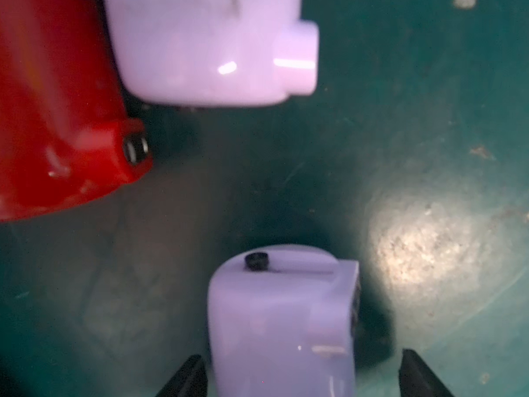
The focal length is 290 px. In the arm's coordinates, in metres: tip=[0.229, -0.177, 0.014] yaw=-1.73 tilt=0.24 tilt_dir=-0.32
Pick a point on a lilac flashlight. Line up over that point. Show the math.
Lilac flashlight: at (282, 338)
Going straight down, the gripper lands at: (302, 337)
Offset right in the picture ≈ -0.005 m
Offset up in the picture ≈ 0.021 m
Picture right, in the arm's axes = (cos(yaw), sin(yaw)) = (cos(-1.73), sin(-1.73)) = (-0.159, -0.987)
Picture up, in the arm's axes = (-sin(yaw), cos(yaw)) = (0.987, -0.159)
Move = offset right × picture right + offset up × picture up = -0.005 × (-0.159, -0.987) + 0.021 × (0.987, -0.159) = (0.022, 0.002) m
New position = tip + move = (0.229, -0.177) + (0.022, 0.002) = (0.251, -0.175) m
Distance to move = √(0.022² + 0.002²) = 0.022 m
Lined up before the move (within 0.02 m)? 0.022 ≥ 0.02, so no
